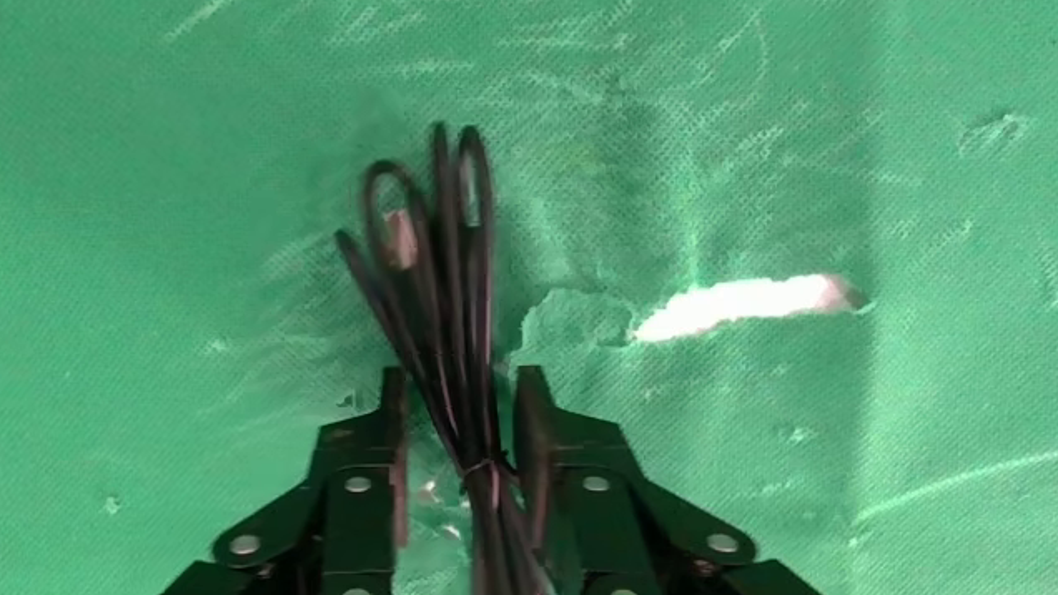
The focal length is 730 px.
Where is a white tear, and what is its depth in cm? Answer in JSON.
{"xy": [744, 306], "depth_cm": 16.8}
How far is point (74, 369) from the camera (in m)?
0.16
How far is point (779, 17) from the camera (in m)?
0.15
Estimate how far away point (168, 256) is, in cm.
15.9
